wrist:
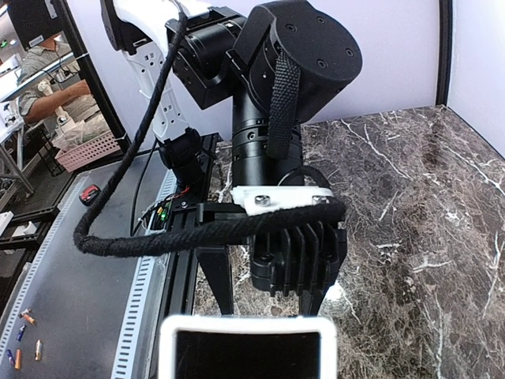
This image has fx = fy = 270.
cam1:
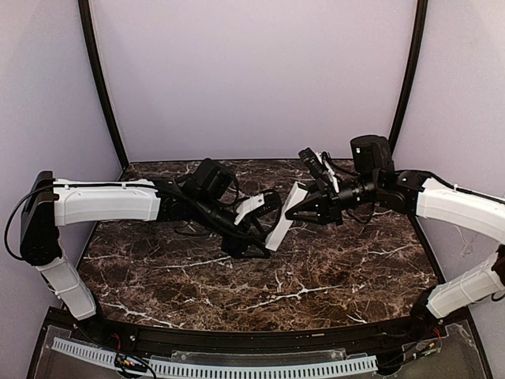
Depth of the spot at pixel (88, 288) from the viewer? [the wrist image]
Roughly 18.0 inches
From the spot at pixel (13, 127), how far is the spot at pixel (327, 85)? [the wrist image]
Roughly 150.0 inches
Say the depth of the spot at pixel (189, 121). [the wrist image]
Roughly 30.1 inches
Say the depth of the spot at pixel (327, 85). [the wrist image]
Roughly 5.2 inches
